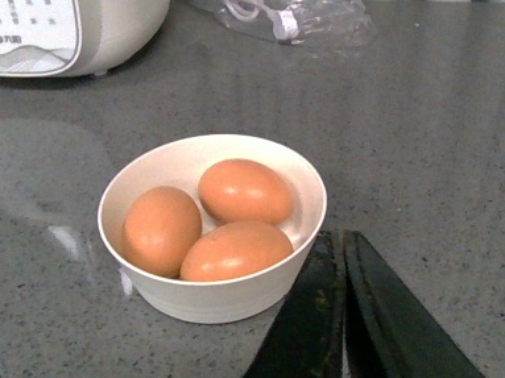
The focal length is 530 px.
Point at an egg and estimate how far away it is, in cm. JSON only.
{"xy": [239, 249], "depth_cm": 24.9}
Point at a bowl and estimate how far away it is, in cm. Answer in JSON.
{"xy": [177, 163], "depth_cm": 31.5}
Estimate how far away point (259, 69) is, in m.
0.518
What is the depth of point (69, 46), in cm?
43.4
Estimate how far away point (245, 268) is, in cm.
24.4
